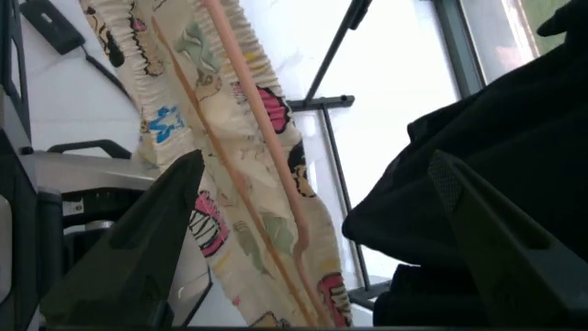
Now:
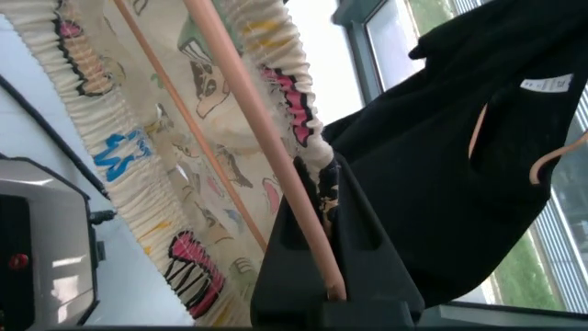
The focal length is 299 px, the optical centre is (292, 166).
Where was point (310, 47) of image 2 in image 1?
[395, 28]
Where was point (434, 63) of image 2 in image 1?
[576, 39]
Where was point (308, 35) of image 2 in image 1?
[391, 15]
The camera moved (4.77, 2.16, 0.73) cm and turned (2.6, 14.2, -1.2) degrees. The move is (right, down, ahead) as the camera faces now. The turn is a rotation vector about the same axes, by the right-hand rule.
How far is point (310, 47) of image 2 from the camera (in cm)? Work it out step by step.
Same point in image 1: (395, 28)
Lens distortion: small
Without the rotation = (395, 28) rotated by (-2.6, -14.2, 1.2) degrees = (318, 52)
Shift in x = 318 - 310 = 8 px, too small to triangulate
Estimated depth ~ 159.9 cm
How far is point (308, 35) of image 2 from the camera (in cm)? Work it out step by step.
Same point in image 1: (391, 15)
Lens distortion: small
Without the rotation = (391, 15) rotated by (-2.6, -14.2, 1.2) degrees = (315, 40)
Shift in x = 315 - 308 = 7 px, too small to triangulate
Estimated depth ~ 161.3 cm
